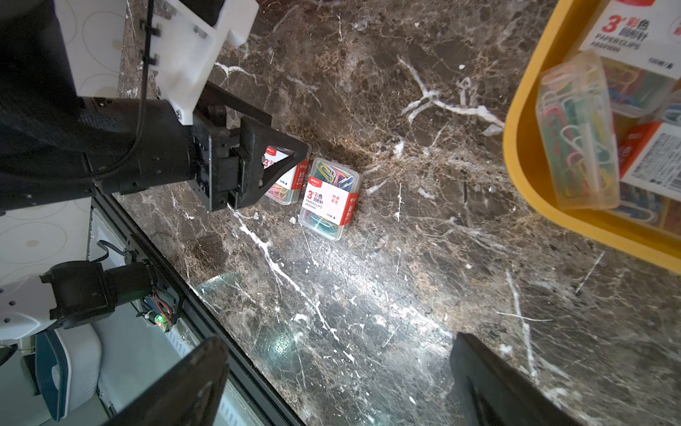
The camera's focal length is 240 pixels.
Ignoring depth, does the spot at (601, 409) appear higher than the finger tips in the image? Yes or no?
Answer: No
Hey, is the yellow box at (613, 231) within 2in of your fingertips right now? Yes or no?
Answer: No
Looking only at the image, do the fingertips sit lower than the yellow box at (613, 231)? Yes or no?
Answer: Yes
